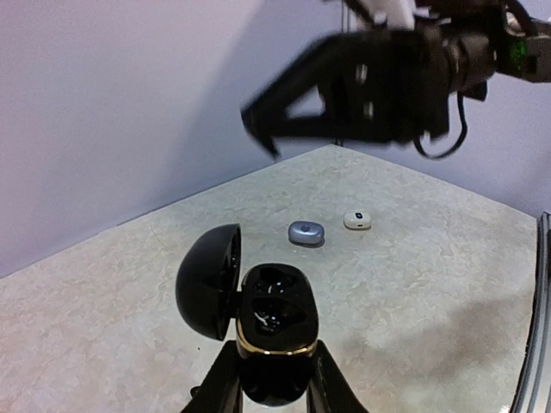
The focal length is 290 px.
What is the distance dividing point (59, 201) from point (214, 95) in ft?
1.328

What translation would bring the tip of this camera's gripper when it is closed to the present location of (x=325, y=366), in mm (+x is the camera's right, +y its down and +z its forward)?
(15, -6, -19)

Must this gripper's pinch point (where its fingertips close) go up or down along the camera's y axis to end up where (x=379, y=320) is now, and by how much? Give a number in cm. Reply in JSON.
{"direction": "down", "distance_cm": 10.6}

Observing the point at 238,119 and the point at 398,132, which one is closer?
the point at 398,132

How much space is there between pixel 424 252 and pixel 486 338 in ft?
0.658

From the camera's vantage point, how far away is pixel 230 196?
65.7cm

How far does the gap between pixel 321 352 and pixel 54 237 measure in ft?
1.964

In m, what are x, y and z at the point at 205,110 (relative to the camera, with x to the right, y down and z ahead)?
(-0.154, -0.207, 0.628)

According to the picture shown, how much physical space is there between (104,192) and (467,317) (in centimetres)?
67.6

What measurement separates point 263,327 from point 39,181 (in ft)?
1.825

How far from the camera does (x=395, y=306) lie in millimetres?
374

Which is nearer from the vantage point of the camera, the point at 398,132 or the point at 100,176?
the point at 398,132

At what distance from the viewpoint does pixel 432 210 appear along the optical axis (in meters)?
0.597

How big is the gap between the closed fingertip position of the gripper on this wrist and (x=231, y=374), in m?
0.025

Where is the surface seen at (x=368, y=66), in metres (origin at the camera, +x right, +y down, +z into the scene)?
(0.050, -0.071, 0.137)

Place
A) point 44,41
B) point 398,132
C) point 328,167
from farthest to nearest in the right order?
1. point 328,167
2. point 44,41
3. point 398,132

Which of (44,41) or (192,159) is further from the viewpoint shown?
(192,159)

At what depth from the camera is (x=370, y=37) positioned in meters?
0.125

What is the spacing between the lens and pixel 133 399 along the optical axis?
9.85 inches

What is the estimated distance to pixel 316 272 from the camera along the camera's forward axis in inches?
17.45

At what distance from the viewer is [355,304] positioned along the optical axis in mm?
383

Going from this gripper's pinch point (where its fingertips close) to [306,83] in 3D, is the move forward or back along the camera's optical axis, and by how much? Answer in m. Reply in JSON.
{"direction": "forward", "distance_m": 0.047}

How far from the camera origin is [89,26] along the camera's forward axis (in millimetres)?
385

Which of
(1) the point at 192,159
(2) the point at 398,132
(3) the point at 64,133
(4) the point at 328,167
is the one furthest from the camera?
(4) the point at 328,167

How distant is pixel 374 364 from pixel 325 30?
34.68 inches

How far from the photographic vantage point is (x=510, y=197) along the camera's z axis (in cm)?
63.8

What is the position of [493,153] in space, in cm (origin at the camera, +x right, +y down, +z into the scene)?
(60.7, -13.5, 64.4)
